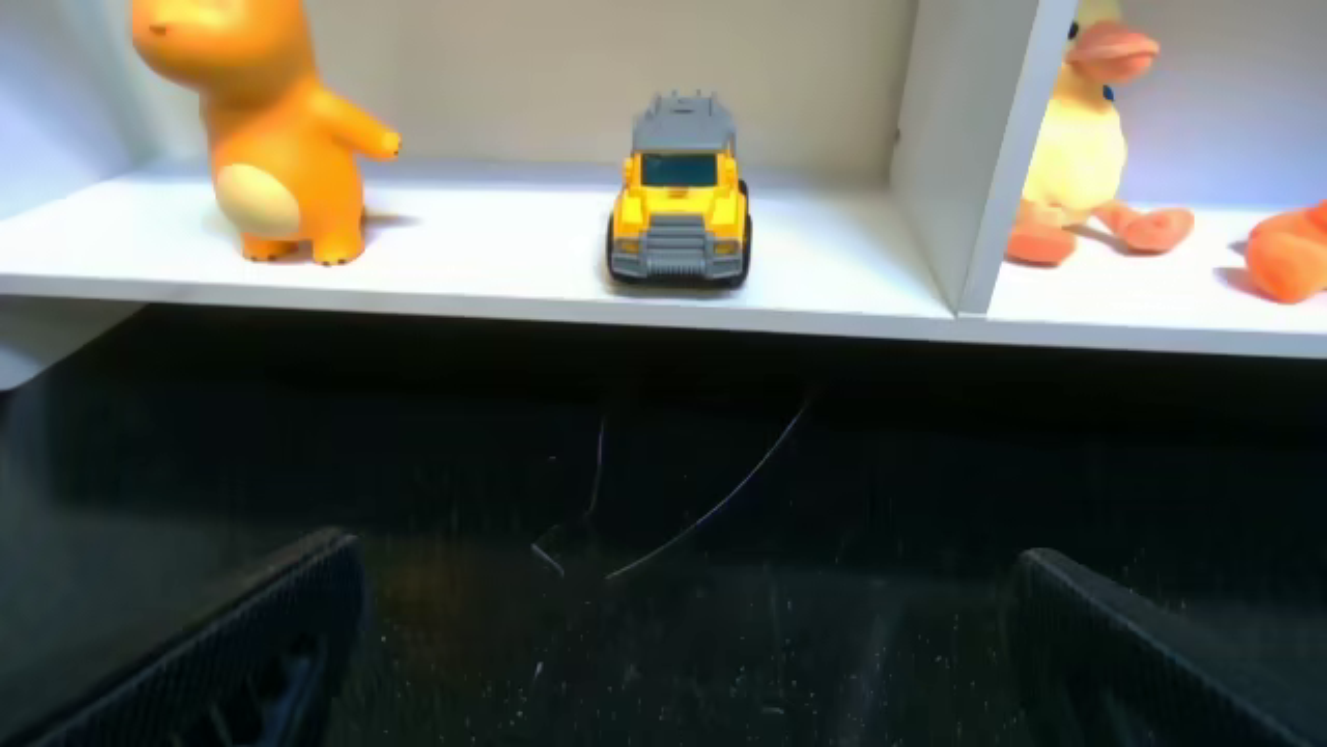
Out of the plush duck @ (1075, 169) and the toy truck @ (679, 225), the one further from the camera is the plush duck.
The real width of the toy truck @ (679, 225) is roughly 0.053 m.
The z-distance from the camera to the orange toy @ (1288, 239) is 0.276 m.
